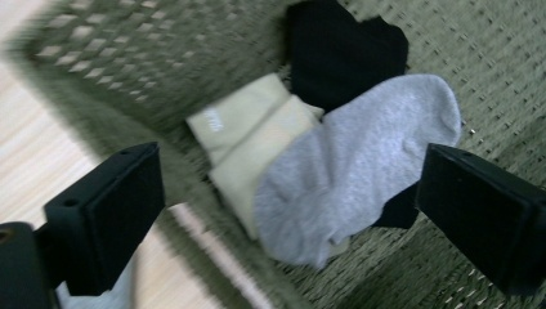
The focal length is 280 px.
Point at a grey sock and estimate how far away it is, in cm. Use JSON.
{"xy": [352, 162], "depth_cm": 17.6}
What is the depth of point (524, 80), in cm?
22.1
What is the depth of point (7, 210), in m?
0.231
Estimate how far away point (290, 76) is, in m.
0.195
